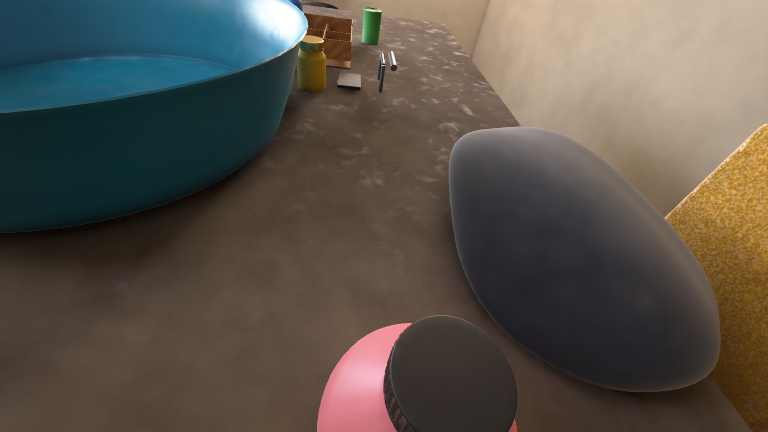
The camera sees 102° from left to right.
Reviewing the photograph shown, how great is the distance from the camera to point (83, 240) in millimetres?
378

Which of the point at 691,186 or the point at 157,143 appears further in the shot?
the point at 691,186

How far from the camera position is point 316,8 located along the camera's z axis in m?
1.370

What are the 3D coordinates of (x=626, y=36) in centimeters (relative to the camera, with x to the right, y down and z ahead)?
(131.3, -97.2, 169.0)

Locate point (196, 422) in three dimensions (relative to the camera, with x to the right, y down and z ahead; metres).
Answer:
(-0.159, 0.175, 0.265)

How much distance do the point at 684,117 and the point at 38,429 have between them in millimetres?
2049

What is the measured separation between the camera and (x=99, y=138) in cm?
30.2

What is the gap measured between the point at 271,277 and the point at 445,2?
396.5cm

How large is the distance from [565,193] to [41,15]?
1.061 metres

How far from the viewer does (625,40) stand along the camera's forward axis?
1695 mm

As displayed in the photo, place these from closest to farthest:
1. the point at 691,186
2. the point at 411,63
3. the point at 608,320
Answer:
the point at 608,320, the point at 411,63, the point at 691,186

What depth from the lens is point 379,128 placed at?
0.672 meters

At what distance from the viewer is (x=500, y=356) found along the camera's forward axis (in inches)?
5.23

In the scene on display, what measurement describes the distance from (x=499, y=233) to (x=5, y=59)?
999 mm

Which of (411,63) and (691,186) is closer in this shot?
(411,63)

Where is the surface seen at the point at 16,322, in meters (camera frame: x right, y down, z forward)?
(-0.356, 0.103, 0.302)

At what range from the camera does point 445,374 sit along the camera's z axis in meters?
0.125

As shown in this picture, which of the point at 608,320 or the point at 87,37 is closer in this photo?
the point at 608,320

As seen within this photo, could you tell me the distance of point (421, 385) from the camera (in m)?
0.120

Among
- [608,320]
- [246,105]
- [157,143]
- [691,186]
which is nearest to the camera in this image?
[608,320]

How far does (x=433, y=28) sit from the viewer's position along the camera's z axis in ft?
4.549

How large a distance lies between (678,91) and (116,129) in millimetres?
1992

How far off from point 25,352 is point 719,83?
204.2cm
